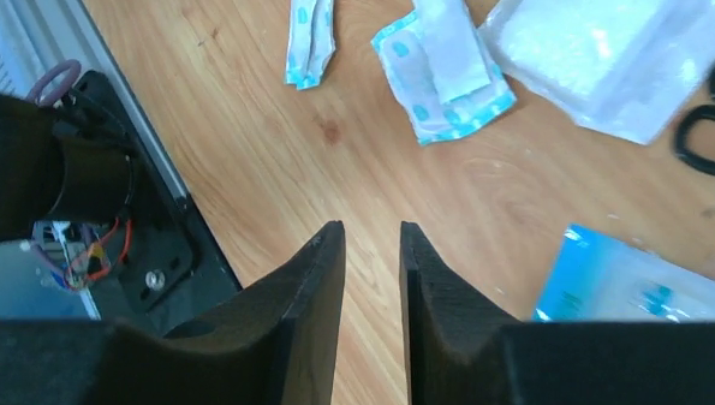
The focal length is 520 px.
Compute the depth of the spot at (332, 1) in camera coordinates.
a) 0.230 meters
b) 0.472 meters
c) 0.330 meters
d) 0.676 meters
c)

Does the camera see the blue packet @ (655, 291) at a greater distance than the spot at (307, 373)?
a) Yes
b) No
a)

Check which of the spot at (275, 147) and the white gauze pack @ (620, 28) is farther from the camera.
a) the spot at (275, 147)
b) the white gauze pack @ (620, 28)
a)

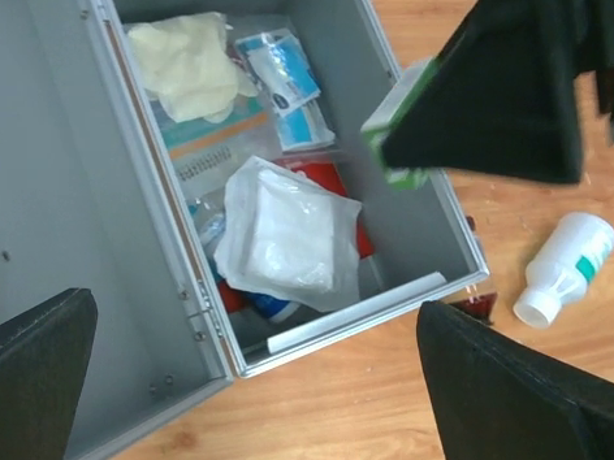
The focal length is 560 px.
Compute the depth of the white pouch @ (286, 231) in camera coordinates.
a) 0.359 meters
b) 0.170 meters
a)

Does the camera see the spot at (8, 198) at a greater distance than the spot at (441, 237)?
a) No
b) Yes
a)

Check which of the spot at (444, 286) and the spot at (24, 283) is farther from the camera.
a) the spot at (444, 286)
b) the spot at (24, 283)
a)

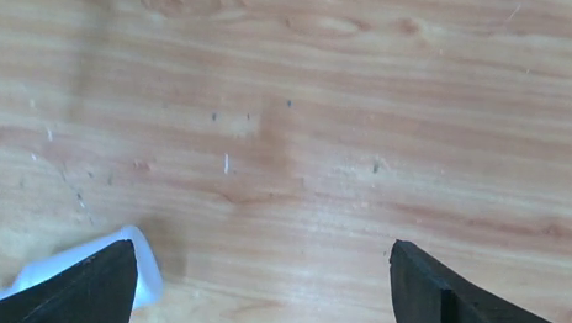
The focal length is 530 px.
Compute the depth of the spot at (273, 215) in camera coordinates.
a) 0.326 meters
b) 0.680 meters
a)

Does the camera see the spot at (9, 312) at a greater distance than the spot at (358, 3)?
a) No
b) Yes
a)

